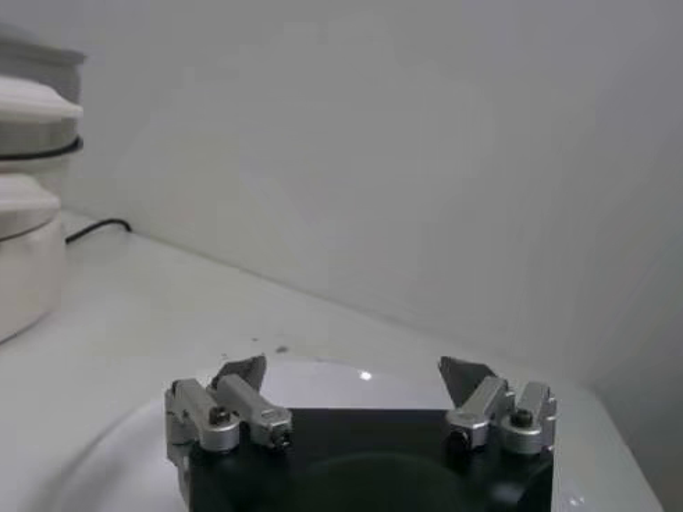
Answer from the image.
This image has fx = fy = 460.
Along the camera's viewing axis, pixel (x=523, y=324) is 52.9 centimeters out.
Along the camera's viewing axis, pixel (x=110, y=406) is 32.0 centimeters out.
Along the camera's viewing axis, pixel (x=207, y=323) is 46.0 centimeters out.
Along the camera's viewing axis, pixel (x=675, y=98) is 43.4 centimeters out.
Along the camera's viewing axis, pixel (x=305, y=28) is 51.0 centimeters out.
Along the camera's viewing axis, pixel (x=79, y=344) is 37.7 centimeters out.
